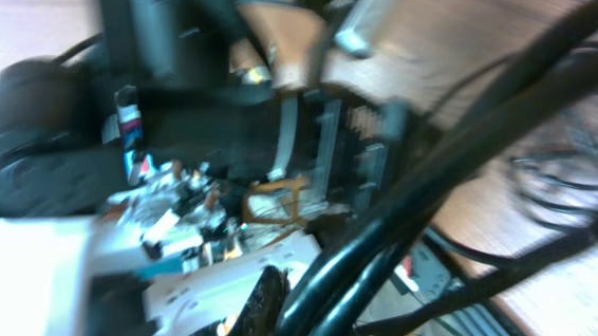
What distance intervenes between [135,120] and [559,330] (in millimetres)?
420

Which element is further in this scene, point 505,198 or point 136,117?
point 505,198

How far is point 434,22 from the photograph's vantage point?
0.402m

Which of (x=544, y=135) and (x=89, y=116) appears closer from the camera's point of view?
(x=89, y=116)

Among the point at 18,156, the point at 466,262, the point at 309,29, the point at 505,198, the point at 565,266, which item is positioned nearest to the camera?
the point at 18,156

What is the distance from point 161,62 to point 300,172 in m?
0.097

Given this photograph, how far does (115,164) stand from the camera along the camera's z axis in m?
0.172

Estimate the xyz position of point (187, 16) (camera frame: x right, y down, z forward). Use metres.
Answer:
(-0.050, -0.068, 0.151)

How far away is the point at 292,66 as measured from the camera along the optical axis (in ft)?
2.559

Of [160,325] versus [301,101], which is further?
[160,325]

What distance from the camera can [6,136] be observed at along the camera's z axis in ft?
0.496

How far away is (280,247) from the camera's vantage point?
0.409m

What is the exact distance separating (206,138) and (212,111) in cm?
1.5

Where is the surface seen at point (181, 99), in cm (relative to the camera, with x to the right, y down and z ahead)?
(-6.3, -3.7, 18.3)

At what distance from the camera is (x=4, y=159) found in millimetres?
153

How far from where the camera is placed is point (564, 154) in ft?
0.990

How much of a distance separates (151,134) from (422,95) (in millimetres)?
363

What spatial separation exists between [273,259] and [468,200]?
0.242 meters

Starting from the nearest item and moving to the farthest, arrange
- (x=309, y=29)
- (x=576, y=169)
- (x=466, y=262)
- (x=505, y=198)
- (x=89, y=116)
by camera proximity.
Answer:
(x=89, y=116)
(x=576, y=169)
(x=505, y=198)
(x=466, y=262)
(x=309, y=29)

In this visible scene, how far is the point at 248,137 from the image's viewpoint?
19.6 cm

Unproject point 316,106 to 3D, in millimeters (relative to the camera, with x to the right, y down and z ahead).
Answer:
(10, -37, 202)

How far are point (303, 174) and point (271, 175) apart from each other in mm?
20

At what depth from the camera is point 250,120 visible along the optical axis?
19.4 centimetres
